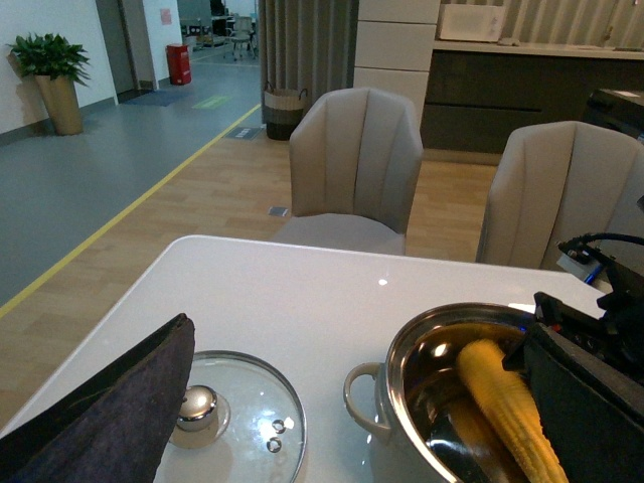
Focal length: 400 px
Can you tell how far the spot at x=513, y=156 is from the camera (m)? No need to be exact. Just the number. 1.07
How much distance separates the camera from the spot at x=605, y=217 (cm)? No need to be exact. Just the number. 108
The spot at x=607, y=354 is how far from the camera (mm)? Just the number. 313
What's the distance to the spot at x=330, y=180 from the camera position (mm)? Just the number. 1552
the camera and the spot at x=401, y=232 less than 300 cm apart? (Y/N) Y
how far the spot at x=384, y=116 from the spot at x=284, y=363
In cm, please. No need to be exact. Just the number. 107
